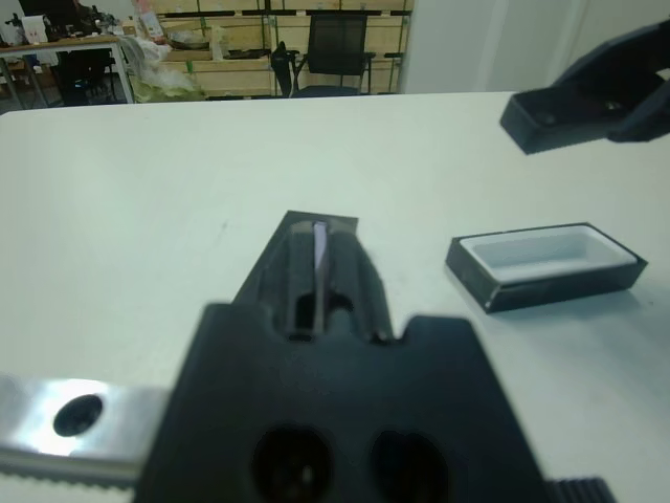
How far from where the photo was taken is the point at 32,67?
258.9 centimetres

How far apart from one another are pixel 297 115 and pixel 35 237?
0.383 m

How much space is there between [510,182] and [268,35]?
2.168 meters

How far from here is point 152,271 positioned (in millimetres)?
204

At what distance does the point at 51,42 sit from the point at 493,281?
3066mm

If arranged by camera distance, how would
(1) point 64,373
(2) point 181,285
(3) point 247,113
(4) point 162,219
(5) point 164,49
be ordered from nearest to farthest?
(1) point 64,373, (2) point 181,285, (4) point 162,219, (3) point 247,113, (5) point 164,49

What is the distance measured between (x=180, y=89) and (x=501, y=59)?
79.74 inches

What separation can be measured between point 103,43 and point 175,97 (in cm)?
57.2

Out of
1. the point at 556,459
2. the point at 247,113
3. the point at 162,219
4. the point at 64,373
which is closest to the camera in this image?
the point at 556,459

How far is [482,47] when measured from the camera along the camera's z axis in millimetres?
1824

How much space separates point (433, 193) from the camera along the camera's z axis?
0.285 metres

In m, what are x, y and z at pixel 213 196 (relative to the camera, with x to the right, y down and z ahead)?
(-0.096, -0.052, 0.286)

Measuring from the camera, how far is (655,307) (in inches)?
6.82

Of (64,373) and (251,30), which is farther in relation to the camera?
(251,30)

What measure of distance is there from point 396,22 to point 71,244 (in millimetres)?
2326

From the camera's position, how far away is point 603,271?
173mm

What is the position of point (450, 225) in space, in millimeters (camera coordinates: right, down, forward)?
(105, -21, 242)

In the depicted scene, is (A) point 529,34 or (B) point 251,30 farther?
(B) point 251,30

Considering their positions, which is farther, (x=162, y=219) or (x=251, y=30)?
(x=251, y=30)

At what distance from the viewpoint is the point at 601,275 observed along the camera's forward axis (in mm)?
174

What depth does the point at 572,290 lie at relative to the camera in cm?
17.5

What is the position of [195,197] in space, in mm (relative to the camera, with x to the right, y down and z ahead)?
(-112, -51, 285)

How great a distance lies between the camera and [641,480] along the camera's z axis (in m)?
0.107
